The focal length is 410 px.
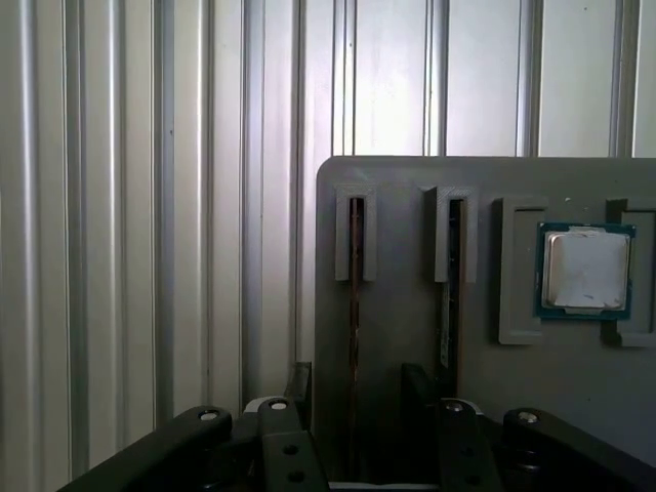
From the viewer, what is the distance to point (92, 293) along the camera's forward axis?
0.181 m

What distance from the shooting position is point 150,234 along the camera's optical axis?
179mm

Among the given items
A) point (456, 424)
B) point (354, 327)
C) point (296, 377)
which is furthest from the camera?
point (354, 327)

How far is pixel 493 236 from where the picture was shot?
164 millimetres

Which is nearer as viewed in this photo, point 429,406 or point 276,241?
point 429,406

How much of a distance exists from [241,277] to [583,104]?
0.536ft

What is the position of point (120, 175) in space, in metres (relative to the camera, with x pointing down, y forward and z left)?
(-0.033, 0.178, 0.092)

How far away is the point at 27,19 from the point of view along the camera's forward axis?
177 mm

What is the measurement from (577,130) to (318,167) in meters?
0.111

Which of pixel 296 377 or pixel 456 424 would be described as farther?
pixel 296 377

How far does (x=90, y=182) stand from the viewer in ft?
0.587

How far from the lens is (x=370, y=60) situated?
172mm

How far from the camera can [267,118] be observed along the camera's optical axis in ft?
0.574

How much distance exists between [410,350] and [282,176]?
9.2 centimetres

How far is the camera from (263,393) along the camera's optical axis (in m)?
0.180

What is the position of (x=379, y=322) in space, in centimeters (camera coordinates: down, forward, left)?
(3.0, 17.0, -2.1)

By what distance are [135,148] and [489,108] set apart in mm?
154

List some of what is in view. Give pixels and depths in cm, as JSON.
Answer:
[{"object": "slotted gray holder", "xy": [400, 309], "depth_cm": 16.9}, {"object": "ram", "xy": [354, 297], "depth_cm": 16.6}]
